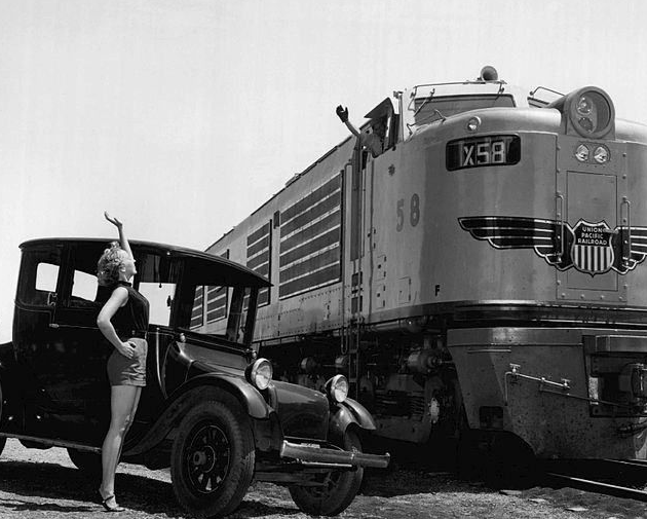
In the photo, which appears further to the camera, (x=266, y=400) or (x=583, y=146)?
(x=583, y=146)

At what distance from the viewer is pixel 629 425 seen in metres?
8.27

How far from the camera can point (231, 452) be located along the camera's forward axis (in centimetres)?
574

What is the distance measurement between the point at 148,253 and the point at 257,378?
5.11 ft

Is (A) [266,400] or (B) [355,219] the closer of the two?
(A) [266,400]

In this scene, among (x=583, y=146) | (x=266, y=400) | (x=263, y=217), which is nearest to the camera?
(x=266, y=400)

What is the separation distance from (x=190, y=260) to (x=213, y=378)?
1.31 metres

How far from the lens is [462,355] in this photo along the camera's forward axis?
8304mm

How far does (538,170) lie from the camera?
855 cm

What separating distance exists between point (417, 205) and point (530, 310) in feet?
5.26

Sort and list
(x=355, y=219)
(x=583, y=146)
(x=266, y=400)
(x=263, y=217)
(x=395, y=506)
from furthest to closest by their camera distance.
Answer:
1. (x=263, y=217)
2. (x=355, y=219)
3. (x=583, y=146)
4. (x=395, y=506)
5. (x=266, y=400)

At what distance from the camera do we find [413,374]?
9.44m

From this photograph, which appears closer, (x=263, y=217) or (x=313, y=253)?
(x=313, y=253)

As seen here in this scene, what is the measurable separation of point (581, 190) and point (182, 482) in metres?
4.90

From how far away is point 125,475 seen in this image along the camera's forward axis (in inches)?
324

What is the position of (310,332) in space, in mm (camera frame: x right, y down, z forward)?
(-175, 994, 12035)

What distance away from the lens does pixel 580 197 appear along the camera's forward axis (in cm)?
863

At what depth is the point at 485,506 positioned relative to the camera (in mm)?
7604

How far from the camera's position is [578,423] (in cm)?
815

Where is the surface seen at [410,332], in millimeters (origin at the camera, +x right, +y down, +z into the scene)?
(903, 760, 9207)

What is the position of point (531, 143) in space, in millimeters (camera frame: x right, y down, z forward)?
(2013, -1123, 8595)

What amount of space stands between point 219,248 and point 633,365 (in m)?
11.6

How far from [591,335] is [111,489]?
15.2 ft
